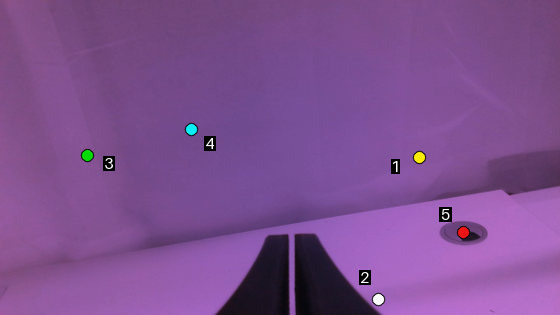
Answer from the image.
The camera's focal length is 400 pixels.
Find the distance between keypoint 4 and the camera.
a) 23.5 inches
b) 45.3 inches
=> a
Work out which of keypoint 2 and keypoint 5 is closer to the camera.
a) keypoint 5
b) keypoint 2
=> b
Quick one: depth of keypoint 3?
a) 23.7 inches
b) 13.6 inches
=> a
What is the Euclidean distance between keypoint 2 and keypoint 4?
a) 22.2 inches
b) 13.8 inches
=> b
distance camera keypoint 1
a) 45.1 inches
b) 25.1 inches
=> b
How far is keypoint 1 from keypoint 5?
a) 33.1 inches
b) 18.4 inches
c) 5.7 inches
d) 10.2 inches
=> c
